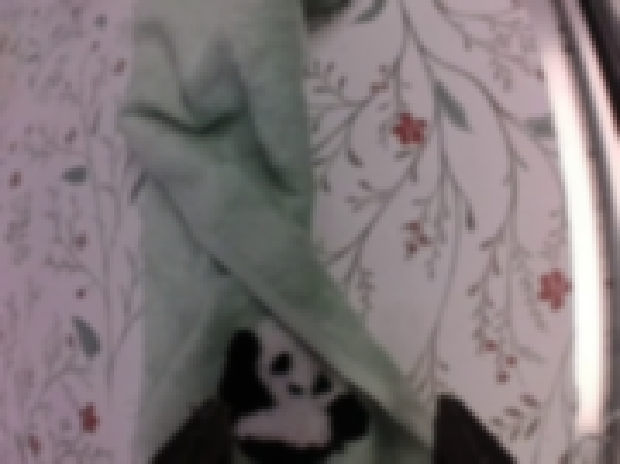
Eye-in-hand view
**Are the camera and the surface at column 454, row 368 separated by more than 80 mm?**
yes

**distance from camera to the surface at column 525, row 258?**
around 148 mm

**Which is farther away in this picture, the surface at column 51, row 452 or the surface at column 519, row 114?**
the surface at column 51, row 452

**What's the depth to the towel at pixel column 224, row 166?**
around 178 mm

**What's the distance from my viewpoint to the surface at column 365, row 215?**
around 176 mm

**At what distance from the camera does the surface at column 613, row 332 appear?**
around 143 mm

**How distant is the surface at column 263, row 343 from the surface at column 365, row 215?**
around 68 mm

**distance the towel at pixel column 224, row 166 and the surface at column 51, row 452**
around 225 mm

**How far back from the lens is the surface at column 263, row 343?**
around 156 mm

